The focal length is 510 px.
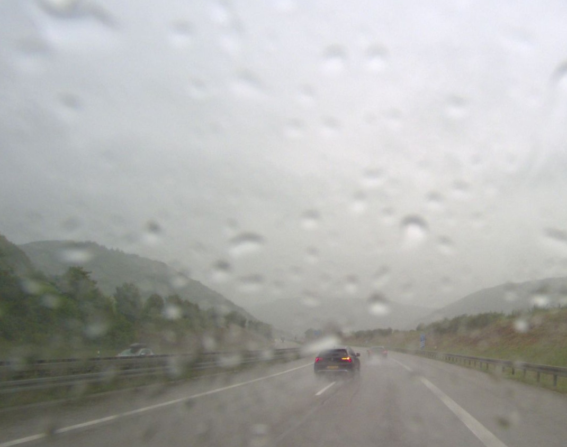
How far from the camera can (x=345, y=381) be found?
20863 mm

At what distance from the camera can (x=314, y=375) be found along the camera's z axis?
21217mm

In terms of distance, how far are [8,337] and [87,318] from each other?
1353 centimetres

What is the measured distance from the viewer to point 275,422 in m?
9.80

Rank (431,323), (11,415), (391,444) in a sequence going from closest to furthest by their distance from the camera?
1. (391,444)
2. (11,415)
3. (431,323)

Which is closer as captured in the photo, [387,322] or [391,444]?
[391,444]

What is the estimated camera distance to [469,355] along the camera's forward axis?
161ft

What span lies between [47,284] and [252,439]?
70.6 meters

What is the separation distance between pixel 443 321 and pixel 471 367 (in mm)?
44278

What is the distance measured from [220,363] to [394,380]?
4734cm

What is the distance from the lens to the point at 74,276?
7163 cm

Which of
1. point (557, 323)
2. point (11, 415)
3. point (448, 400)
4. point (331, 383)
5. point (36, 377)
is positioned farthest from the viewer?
point (557, 323)

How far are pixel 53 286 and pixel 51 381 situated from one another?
196ft

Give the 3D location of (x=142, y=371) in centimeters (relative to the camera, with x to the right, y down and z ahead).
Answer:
(-562, 602, 2191)

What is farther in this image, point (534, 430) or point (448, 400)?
point (448, 400)

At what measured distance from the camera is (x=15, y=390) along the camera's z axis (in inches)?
593

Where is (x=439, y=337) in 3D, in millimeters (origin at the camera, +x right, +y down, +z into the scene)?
(23019, 16103, 71979)

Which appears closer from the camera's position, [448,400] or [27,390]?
[448,400]

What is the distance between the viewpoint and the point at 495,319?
6750 cm

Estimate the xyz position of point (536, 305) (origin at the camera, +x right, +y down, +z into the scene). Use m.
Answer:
(34.30, 10.20, 64.23)

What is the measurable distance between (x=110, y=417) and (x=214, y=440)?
4876 mm

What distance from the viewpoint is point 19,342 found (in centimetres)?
5279

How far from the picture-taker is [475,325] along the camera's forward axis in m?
70.6
